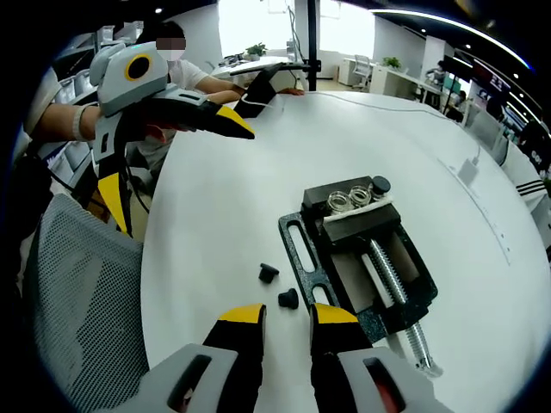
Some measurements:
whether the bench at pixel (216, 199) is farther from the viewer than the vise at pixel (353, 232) yes
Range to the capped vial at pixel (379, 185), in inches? Approximately 5.7 in.
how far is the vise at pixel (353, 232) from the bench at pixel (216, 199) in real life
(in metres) I'd say 0.175 m.
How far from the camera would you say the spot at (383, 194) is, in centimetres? I'd say 14.8 cm.
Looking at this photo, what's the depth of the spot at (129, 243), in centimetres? Depth: 18.0 cm.
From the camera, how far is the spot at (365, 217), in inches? 5.8 in.
